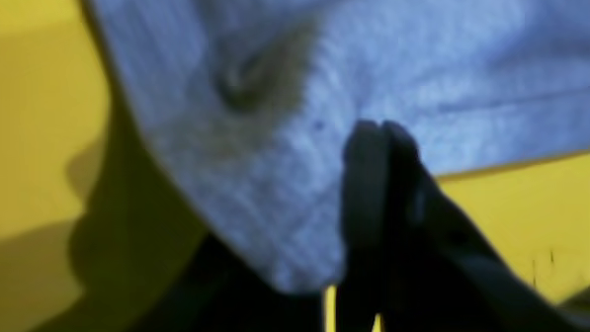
How far does the point at (x=33, y=65) lie from the point of view of this shot? Tell me briefly.

115mm.

Is the point at (x=231, y=234) in front of the point at (x=455, y=90), as seen from the camera? Answer yes or no.

yes

Give me the depth of the point at (x=177, y=19). Tell me briefly.

Around 122mm.

